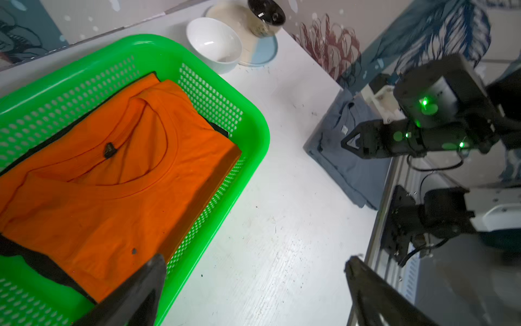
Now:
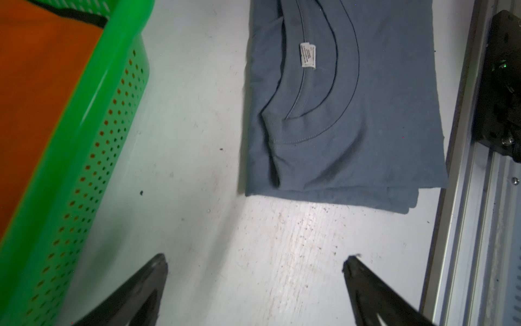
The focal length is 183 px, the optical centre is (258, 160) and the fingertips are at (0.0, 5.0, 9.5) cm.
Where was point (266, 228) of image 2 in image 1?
[268, 258]
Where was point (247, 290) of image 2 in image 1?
[251, 291]
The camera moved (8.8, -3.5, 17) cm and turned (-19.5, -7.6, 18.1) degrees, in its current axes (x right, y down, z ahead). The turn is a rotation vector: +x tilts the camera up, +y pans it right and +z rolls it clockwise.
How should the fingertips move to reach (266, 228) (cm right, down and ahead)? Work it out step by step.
Same point in image 1: (268, 258)
Lens distortion: small, but non-square pixels can throw off triangulation
Depth: about 18.0 cm
Right of the camera: about 0.8 cm
Down from the camera: about 6.3 cm
From the fingertips = (right, down, depth) - fingertips = (0.8, 6.3, 18.0) - (0.0, 5.0, 9.5) = (0.8, 1.3, 8.5) cm
Between the fingers? no
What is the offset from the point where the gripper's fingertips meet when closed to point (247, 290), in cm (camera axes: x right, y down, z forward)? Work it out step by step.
Same point in image 1: (251, 291)
Lens distortion: small
Corrected for the turn = (251, 291) rotated by (19.5, 7.6, -18.1) degrees = (301, 208)
Parallax in y = 208 - 290 = -82 px
Pixels from centre = 208 - 160 = 48 px
Depth = (focal length * move down - pixels from centre * move ahead) / parallax = (183 * (-3.5) - 48 * 17) / (-82) = (-640.5 - 816) / (-82) = -1456.5 / (-82) = 17.8 cm
Right of the camera: about -1.1 cm
Down from the camera: about 11.9 cm
From the fingertips = (right, down, depth) - fingertips = (-1.1, 11.9, 17.8) - (0.0, 5.0, 9.5) = (-1.1, 6.9, 8.3) cm
Between the fingers? no
